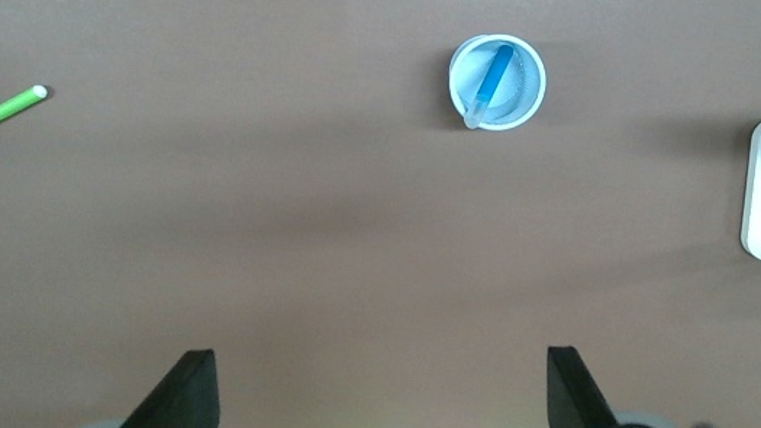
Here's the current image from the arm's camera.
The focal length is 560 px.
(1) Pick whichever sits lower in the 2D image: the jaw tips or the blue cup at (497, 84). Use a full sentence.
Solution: The jaw tips are lower in the 2D image.
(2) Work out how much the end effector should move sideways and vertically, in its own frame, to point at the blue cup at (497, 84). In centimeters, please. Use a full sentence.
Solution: To line the gripper up with the blue cup at (497, 84) in its own frame, it should move 9.3 centimeters right and 8.1 centimeters up.
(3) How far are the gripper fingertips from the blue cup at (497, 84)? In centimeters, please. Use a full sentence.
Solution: Measured at the fingertips, my distance to the blue cup at (497, 84) is 42.6 centimeters.
